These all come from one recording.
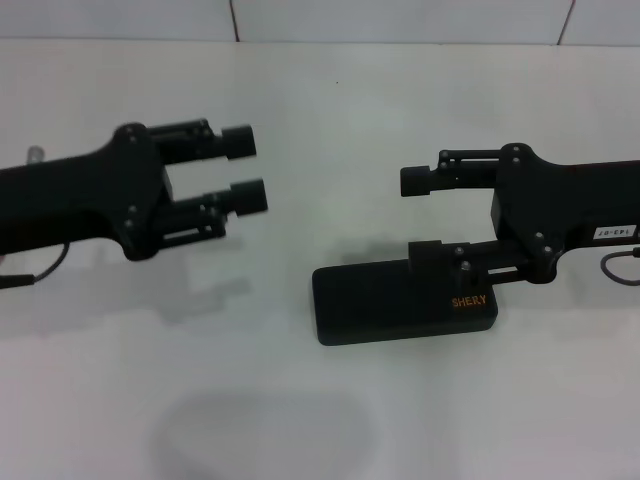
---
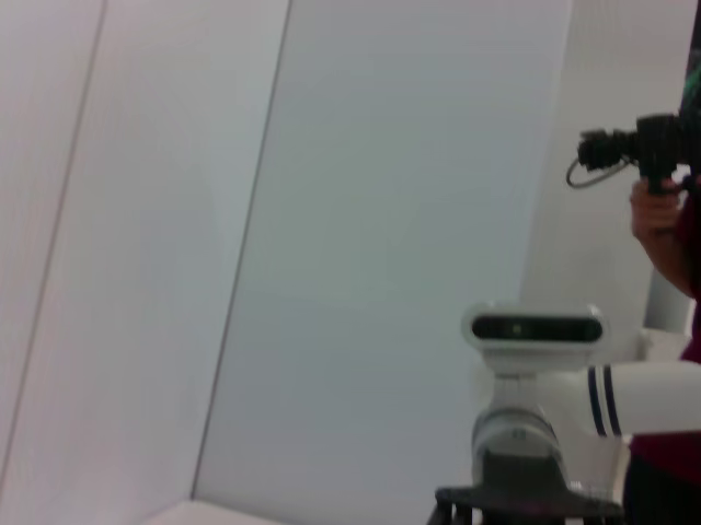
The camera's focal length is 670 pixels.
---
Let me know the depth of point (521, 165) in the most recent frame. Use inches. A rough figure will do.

34

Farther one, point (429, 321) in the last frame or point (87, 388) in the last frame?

point (429, 321) in the last frame

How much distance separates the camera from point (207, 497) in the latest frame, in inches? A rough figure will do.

35

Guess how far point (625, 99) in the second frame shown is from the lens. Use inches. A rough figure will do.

74

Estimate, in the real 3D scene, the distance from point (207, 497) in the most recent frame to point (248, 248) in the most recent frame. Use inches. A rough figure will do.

13

